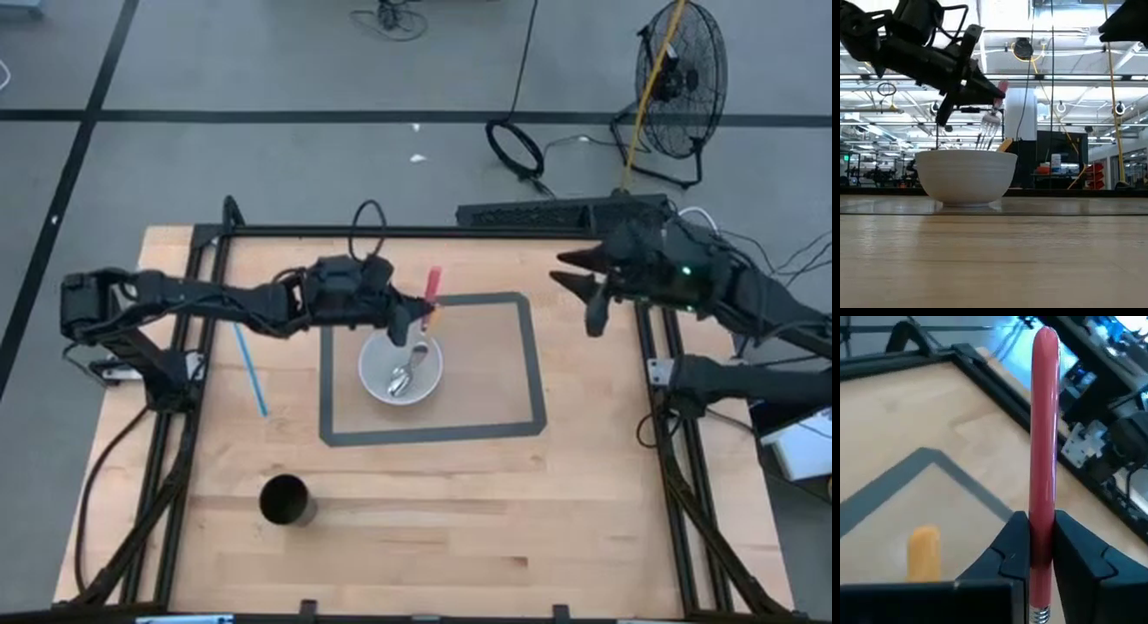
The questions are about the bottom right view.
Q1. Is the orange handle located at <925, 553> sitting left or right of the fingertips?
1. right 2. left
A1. 2.

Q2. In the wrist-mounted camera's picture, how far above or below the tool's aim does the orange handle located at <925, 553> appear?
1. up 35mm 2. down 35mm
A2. 2.

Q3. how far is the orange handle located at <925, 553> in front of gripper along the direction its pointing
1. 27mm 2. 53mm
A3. 1.

